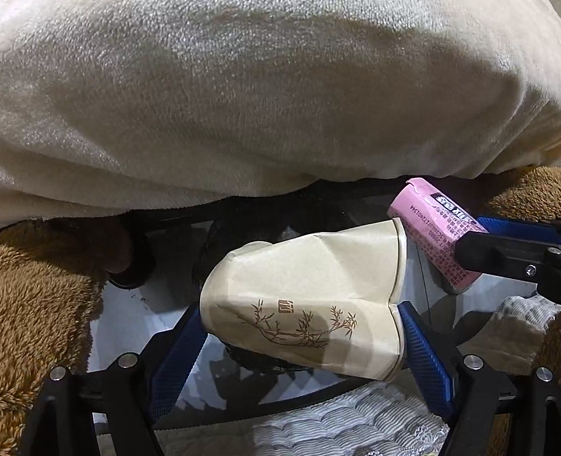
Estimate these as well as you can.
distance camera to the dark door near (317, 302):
can't see any dark door
